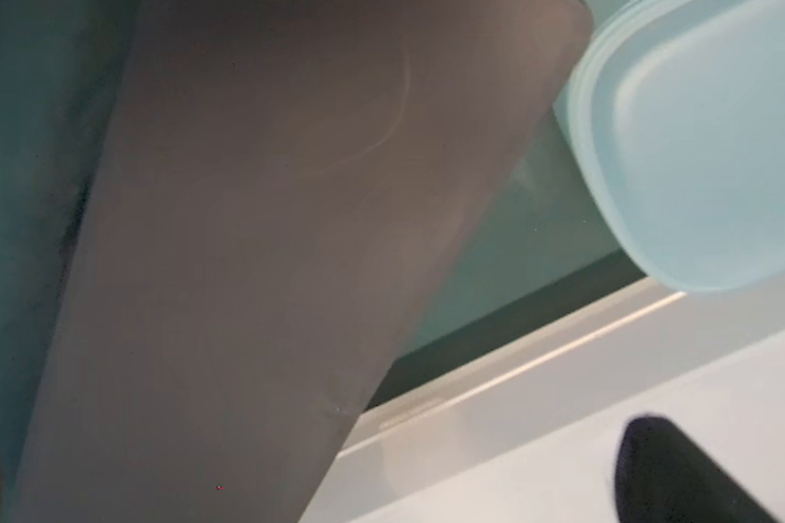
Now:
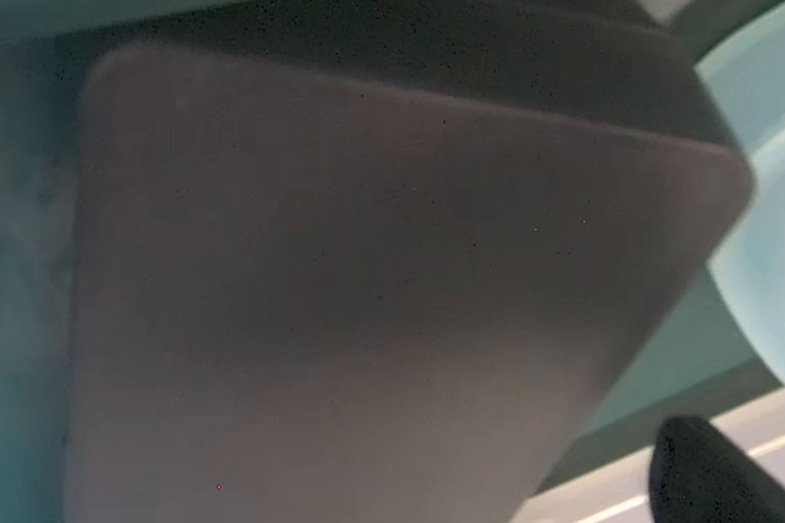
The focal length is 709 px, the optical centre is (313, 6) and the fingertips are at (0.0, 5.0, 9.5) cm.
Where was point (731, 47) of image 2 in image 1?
out of view
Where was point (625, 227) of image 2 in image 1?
[500, 48]
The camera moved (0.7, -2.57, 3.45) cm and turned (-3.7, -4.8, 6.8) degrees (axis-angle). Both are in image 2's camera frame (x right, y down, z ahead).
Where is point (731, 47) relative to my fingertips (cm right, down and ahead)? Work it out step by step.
Match in image 1: out of view, so can't triangulate
Depth by eye ≈ 9.5 cm
Right of the camera = (x − centre x) × depth / focal length = (731 − 313) × 9.5 / 709 = 5.6 cm
Down from the camera = (y − centre y) × depth / focal length = (47 − 6) × 9.5 / 709 = 0.5 cm
From the fingertips = (right, down, depth) − fingertips = (5.6, 0.5, 9.5) − (0.0, 5.0, 9.5) = (5.6, -4.5, 0.0) cm
Would closing now pinch that exact spot? no
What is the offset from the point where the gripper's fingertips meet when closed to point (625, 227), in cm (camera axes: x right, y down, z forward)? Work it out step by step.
Match in image 1: (500, 48)
Lens distortion: small
Without the rotation = (500, 48) rotated by (3.7, 4.8, -6.8) degrees = (566, -24)
Shift in y = -24 − 227 = -251 px
Pixels from centre = -24 − 6 = -30 px
Depth = (focal length × move down − pixels from centre × move ahead) / shift = (709 × (-2.57) − (-30) × 3.45) / (-251) = (-1822.13 − (-103.5)) / (-251) = -1718.63 / (-251) = 6.8 cm
Right of the camera = (x − centre x) × depth / focal length = (625 − 313) × 6.8 / 709 = 3.0 cm
Down from the camera = (y − centre y) × depth / focal length = (227 − 6) × 6.8 / 709 = 2.1 cm
From the fingertips = (right, down, depth) − fingertips = (3.0, 2.1, 6.8) − (0.0, 5.0, 9.5) = (3.0, -2.9, -2.7) cm
Would closing now pinch that exact spot? no
